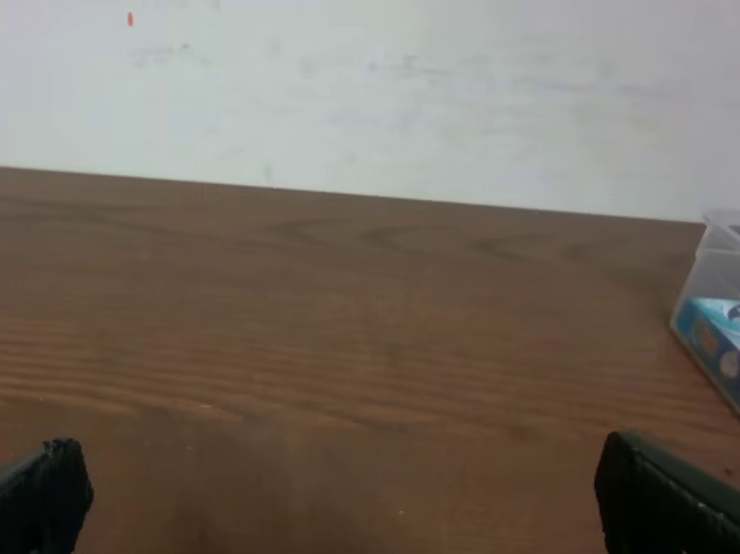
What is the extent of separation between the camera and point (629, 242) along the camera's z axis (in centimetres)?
59.3

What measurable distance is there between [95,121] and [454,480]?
51.5cm

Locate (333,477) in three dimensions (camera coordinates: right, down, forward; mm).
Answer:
(-20, 109, 293)

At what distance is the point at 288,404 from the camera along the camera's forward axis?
13.15 inches

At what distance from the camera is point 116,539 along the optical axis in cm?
24.5

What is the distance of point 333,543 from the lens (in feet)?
0.85

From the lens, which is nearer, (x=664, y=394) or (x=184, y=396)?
(x=184, y=396)

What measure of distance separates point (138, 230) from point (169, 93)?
15.8 cm

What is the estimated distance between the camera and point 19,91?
1.769 feet

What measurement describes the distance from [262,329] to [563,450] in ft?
0.71

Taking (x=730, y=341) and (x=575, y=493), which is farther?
(x=730, y=341)

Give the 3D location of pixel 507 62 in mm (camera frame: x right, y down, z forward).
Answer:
(136, -216, 547)

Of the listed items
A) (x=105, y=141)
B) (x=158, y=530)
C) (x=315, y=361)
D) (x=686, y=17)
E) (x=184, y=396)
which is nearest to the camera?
(x=158, y=530)

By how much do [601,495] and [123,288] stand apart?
1.307 feet

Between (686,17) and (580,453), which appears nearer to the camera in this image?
(580,453)

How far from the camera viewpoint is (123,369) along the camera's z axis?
341 mm

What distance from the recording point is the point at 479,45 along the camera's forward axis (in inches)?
21.16

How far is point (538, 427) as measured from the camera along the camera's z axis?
0.34 metres

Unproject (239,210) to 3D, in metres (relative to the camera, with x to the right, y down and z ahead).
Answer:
(-0.139, -0.070, 0.557)

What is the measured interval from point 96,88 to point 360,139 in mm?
284

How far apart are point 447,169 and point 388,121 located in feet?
0.29

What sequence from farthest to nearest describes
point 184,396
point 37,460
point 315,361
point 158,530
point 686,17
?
point 686,17 > point 315,361 > point 184,396 > point 158,530 > point 37,460

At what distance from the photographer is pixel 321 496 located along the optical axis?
28.1cm
